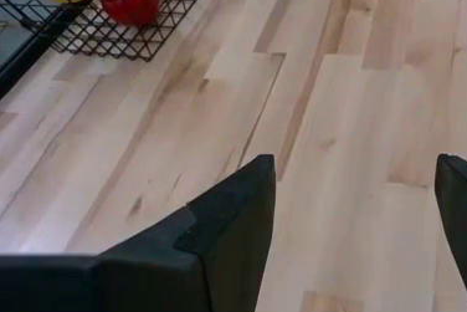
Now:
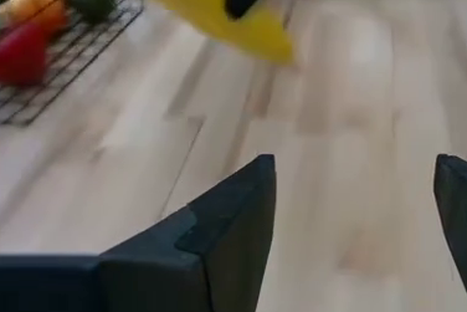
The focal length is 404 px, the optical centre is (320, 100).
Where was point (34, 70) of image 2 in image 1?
[149, 14]
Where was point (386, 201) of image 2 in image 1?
[438, 129]
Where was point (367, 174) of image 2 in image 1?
[423, 105]
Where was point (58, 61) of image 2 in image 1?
[167, 4]
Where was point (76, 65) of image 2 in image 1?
[181, 7]
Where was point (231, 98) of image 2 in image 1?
[308, 36]
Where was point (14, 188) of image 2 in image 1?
[146, 109]
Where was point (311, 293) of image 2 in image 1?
[367, 197]
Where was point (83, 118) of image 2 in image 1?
[190, 54]
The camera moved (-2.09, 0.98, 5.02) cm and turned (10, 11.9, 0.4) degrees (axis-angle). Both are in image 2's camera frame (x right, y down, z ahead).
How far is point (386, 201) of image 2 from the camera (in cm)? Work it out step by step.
In image 1: (438, 129)
Lens distortion: small
Corrected for the turn = (438, 129) rotated by (-10, -11.9, -0.4) degrees = (353, 199)
Disparity in x = 353 - 386 = -33 px
Pixels from centre = 353 - 320 = 33 px
Depth = (focal length * move right - pixels from centre * move ahead) / disparity = (404 * (-2.09) - 33 * 5.02) / (-33) = (-844.36 - 165.66) / (-33) = -1010.02 / (-33) = 30.6 cm
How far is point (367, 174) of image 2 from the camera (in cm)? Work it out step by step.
In image 1: (423, 105)
Lens distortion: small
Corrected for the turn = (423, 105) rotated by (-10, -11.9, -0.4) degrees = (338, 175)
Disparity in x = 338 - 367 = -29 px
Pixels from centre = 338 - 320 = 18 px
Depth = (focal length * move right - pixels from centre * move ahead) / disparity = (404 * (-2.09) - 18 * 5.02) / (-29) = (-844.36 - 90.36) / (-29) = -934.72 / (-29) = 32.2 cm
